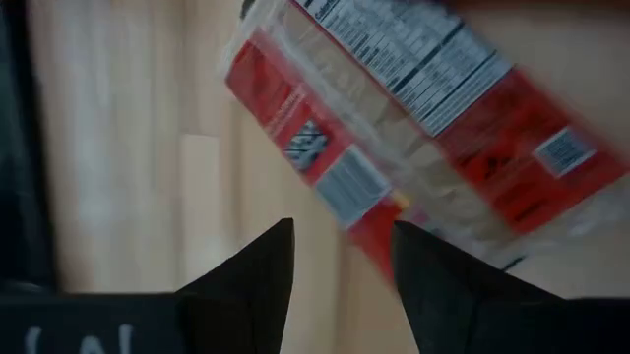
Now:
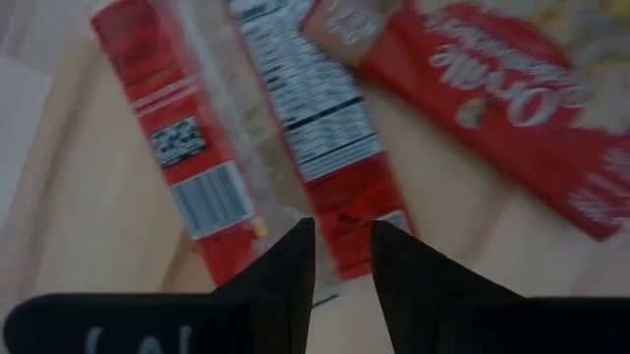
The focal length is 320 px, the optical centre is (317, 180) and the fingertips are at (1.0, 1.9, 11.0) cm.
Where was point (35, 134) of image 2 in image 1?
[219, 181]
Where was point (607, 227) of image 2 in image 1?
out of view
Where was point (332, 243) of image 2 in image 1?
[488, 195]
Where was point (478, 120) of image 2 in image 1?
out of view
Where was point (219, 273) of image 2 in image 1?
[380, 257]
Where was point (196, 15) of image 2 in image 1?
[287, 34]
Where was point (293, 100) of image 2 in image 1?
[390, 62]
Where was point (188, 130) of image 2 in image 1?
[310, 132]
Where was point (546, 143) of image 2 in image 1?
out of view
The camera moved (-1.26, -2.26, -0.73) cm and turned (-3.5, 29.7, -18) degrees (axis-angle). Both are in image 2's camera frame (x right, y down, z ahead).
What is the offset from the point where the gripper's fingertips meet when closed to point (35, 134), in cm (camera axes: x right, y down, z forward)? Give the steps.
Same point in image 1: (219, 181)
Lens distortion: small
With the camera's turn undone = (219, 181) rotated by (3.5, -29.7, 18) degrees = (-9, 82)
Parallax in y = 82 - 134 = -52 px
Pixels from centre = 82 - 180 = -98 px
Depth = (focal length * move down - pixels from centre * move ahead) / parallax = (320 * (-2.26) - (-98) * (-0.73)) / (-52) = (-723.2 - 71.54) / (-52) = -794.74 / (-52) = 15.3 cm
Right of the camera ≈ -13.7 cm
Down from the camera ≈ -2.3 cm
Offset = (right, down, depth) - fingertips = (-13.7, -2.3, 15.3) - (1.0, 1.9, 11.0) = (-14.7, -4.2, 4.3) cm
Would closing now pinch that exact spot? no
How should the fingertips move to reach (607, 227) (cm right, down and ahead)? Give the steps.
Same point in image 1: out of view, so can't triangulate
Depth by eye ≈ 13.4 cm
Right of the camera ≈ 12.3 cm
Down from the camera ≈ 2.0 cm
Offset = (right, down, depth) - fingertips = (12.3, 2.0, 13.4) - (1.0, 1.9, 11.0) = (11.3, 0.1, 2.4) cm
Would closing now pinch that exact spot? no
